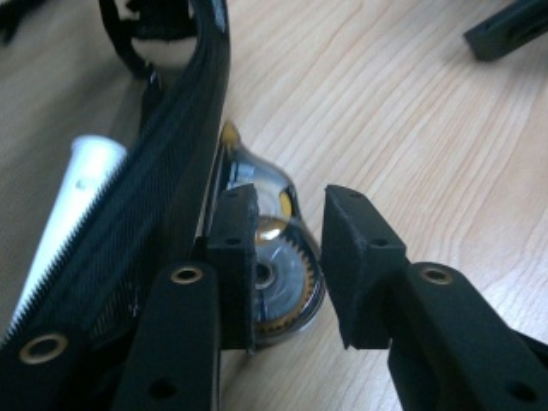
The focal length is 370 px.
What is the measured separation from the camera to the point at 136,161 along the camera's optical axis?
8.2 centimetres

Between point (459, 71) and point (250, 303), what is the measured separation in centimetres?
19.6

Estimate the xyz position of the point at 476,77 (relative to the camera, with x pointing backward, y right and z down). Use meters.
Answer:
(-0.209, 0.111, -0.070)

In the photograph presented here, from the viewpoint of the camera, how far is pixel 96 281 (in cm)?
7.1

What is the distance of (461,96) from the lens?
20.1cm

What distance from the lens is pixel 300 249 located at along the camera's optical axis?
0.130 metres

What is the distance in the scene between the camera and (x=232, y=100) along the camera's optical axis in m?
0.200

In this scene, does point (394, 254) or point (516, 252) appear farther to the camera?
point (516, 252)

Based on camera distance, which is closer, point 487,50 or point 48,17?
point 487,50

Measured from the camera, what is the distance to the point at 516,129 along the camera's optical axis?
0.190m

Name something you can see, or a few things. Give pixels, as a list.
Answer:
- white tube (76,201)
- clear correction tape dispenser (281,283)

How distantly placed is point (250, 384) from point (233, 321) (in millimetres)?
64

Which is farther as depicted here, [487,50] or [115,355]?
[487,50]

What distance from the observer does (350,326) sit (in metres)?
0.084

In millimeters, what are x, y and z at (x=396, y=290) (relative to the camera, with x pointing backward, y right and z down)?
(-76, 25, 17)

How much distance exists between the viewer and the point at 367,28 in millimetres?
231

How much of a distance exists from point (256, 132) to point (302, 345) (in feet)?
0.341

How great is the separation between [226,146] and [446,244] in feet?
0.335
